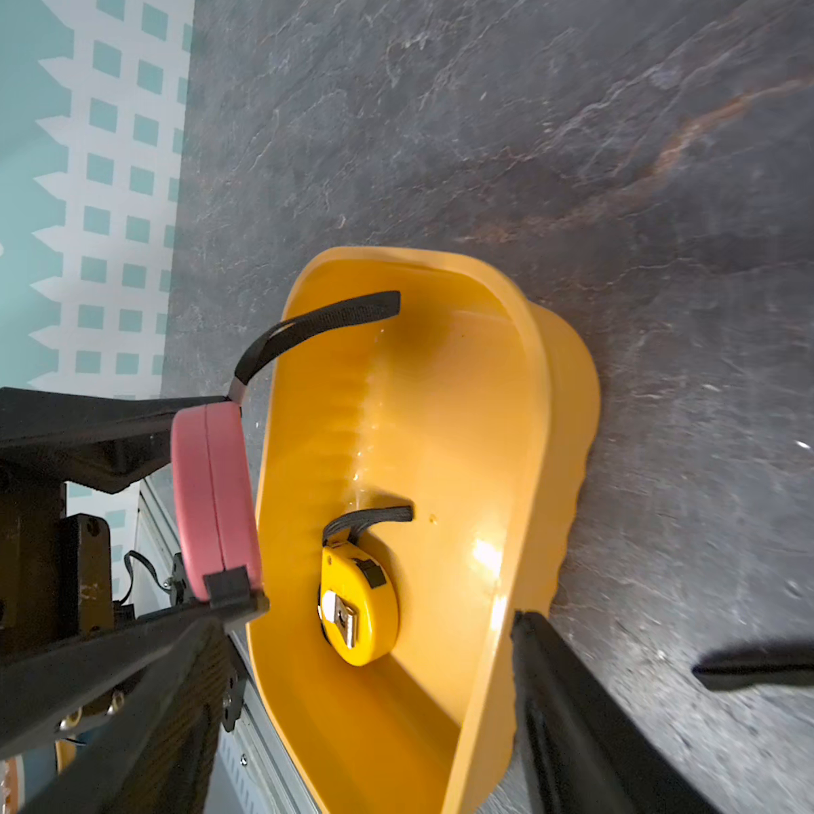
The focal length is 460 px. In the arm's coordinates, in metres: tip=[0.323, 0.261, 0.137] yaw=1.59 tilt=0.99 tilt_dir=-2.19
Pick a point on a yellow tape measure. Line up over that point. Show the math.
Yellow tape measure: pixel (358, 605)
Going straight down, the gripper lands at: (624, 550)
Offset right in the picture: about -0.132 m
Offset up in the picture: about -0.052 m
Picture right, in the arm's axes = (cos(yaw), sin(yaw)) = (cos(1.59), sin(1.59)) = (-0.019, 1.000)
Picture up, in the arm's axes = (-sin(yaw), cos(yaw)) = (-1.000, -0.019)
Move = offset right * picture right + offset up * picture up = -0.132 * (-0.019, 1.000) + (-0.052) * (-1.000, -0.019) = (0.055, -0.131) m
New position = tip + move = (0.323, 0.261) + (0.055, -0.131) = (0.378, 0.130) m
Distance to move = sqrt(0.055^2 + (-0.131)^2) = 0.142 m
Lined up before the move (within 0.02 m)? 0.142 >= 0.02, so no
